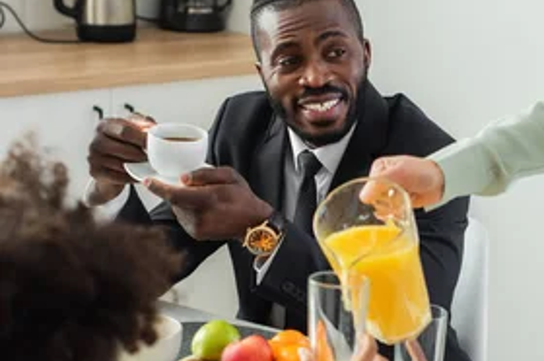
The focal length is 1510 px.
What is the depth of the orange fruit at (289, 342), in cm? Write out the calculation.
Edge pixels: (271, 349), (307, 337)
True size ≈ 4.7 cm
Size in pixels = √((307 − 271)² + (349 − 337)²) = 38 px
Depth = focal length × true size ÷ size in pixels = 1510 × 4.7 ÷ 38 = 186.8 cm
